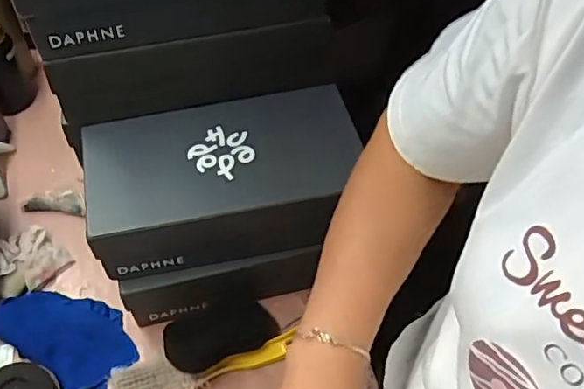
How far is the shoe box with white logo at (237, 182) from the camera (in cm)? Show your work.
Endpoints: (84, 200), (360, 152)
True size ~ 31.6 cm
Size in pixels = sqrt((360 - 84)**2 + (200 - 152)**2) = 280 px
Focal length ~ 560 px
Depth = focal length * true size / size in pixels = 560 * 31.6 / 280 = 63.2 cm
